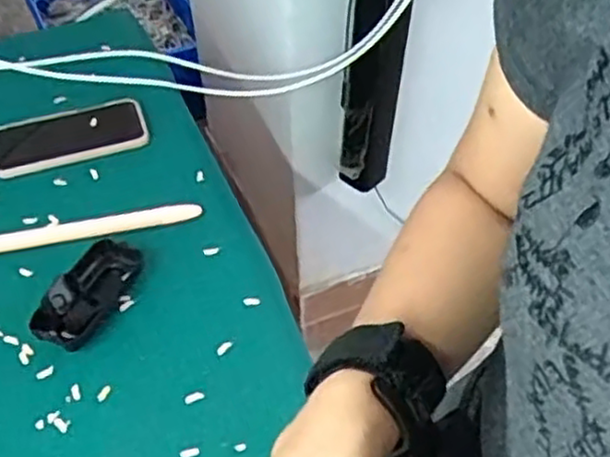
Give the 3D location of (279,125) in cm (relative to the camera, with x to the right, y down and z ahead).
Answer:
(-3.5, -13.8, 97.0)

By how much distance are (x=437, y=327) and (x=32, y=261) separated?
463 millimetres

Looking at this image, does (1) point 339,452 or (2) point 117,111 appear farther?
(2) point 117,111

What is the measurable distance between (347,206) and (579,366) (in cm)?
97.9

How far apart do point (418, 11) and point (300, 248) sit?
48.4cm

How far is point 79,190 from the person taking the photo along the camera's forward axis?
0.737 metres

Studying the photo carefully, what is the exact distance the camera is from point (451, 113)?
39.98 inches

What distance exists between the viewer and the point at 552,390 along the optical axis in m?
0.228

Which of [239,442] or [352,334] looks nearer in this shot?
[352,334]

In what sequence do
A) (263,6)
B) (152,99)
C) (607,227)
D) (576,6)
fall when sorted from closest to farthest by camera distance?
(607,227)
(576,6)
(152,99)
(263,6)

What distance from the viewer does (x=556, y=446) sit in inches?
9.30

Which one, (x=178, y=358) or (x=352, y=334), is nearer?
(x=352, y=334)

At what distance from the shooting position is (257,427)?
0.559 meters

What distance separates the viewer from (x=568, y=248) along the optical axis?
218 millimetres

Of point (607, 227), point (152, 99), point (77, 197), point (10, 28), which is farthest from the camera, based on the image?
point (10, 28)

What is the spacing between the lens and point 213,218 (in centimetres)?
70.0

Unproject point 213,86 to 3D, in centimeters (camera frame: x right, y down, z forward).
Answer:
(-11.1, -17.3, 87.5)

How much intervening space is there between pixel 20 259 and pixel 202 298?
178mm

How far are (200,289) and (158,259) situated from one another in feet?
0.168

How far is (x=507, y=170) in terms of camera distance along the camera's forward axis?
33.4 centimetres

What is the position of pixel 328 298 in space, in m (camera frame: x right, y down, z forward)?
(0.044, 0.128, 1.322)

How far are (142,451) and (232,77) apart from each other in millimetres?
496

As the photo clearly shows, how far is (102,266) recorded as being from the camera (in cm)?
64.1
